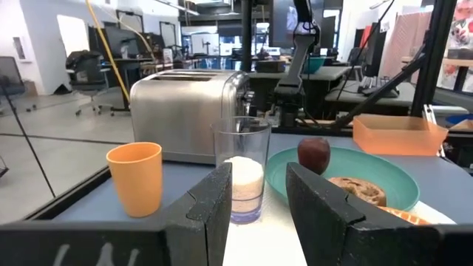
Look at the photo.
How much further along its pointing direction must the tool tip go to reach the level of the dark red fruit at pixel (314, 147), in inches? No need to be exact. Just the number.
13
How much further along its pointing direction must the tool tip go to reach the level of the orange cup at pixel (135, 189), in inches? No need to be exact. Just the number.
8
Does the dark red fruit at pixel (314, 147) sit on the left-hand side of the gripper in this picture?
no
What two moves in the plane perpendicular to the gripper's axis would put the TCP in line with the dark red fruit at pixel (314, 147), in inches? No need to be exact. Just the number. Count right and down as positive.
5, 5
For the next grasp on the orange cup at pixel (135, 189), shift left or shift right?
left
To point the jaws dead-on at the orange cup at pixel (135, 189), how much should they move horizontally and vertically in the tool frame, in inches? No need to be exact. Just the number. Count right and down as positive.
-7, 6
